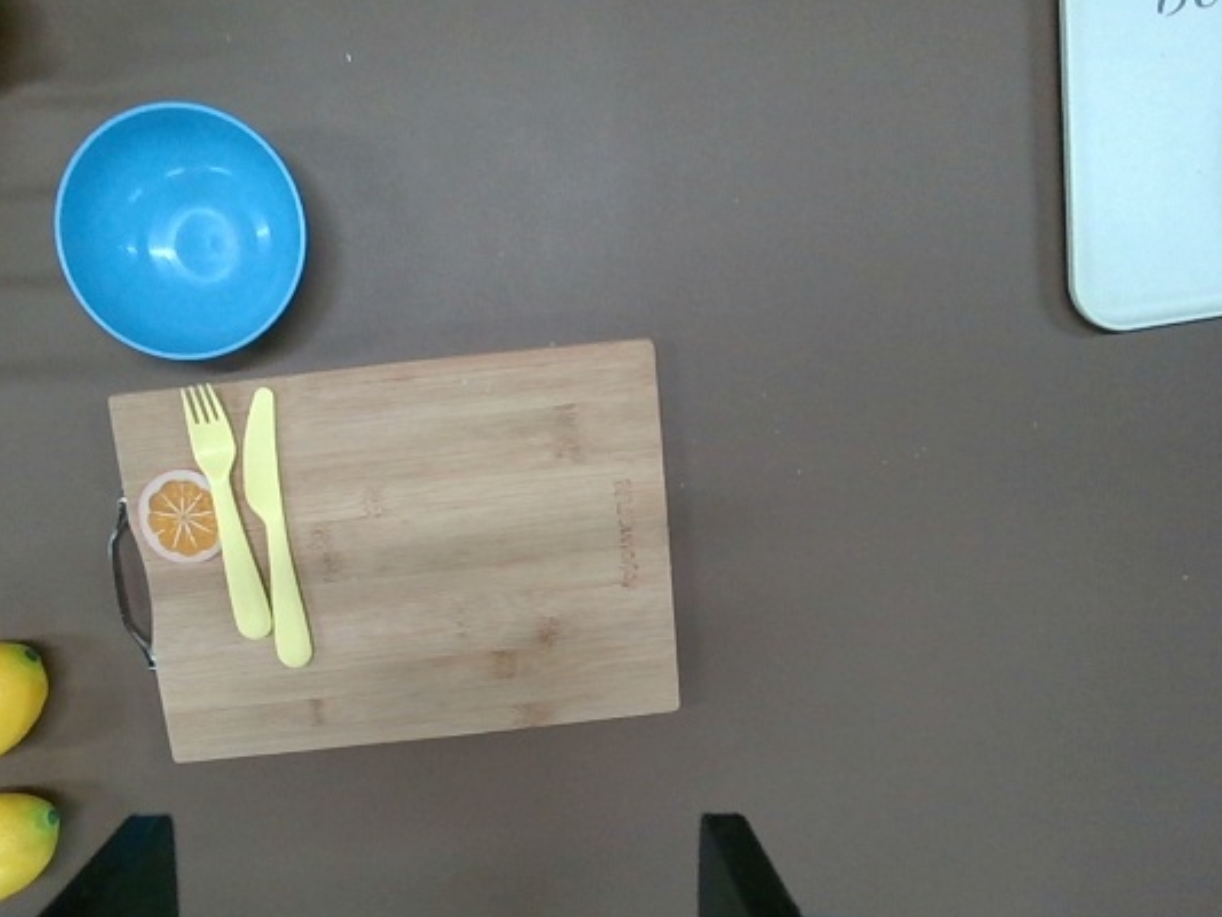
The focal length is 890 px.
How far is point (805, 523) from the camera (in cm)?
56.7
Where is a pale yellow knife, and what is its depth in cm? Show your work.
Location: (262, 455)
Edge pixels: (252, 396), (293, 666)
Size in the image = sqrt((293 - 252)^2 + (666 - 396)^2) = 273 px
Real size ≈ 16.8 cm
Depth = focal length * real size / size in the image = 890 * 16.8 / 273 = 54.8 cm
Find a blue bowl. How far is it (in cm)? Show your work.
Location: (179, 214)
Edge pixels: (181, 104), (181, 358)
Size in the image = 358 - 104 = 254 px
Real size ≈ 13.5 cm
Depth = focal length * real size / size in the image = 890 * 13.5 / 254 = 47.3 cm
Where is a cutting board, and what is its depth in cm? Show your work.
Location: (475, 500)
Edge pixels: (148, 577), (666, 525)
Size in the image = sqrt((666 - 148)^2 + (577 - 525)^2) = 521 px
Real size ≈ 32.2 cm
Depth = focal length * real size / size in the image = 890 * 32.2 / 521 = 55.0 cm
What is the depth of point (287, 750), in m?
0.570
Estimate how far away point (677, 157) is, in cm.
53.0
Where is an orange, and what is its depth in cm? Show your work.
Location: (179, 523)
Edge pixels: (173, 470), (183, 561)
Size in the image = sqrt((183 - 173)^2 + (561 - 470)^2) = 92 px
Real size ≈ 5.6 cm
Depth = focal length * real size / size in the image = 890 * 5.6 / 92 = 54.2 cm
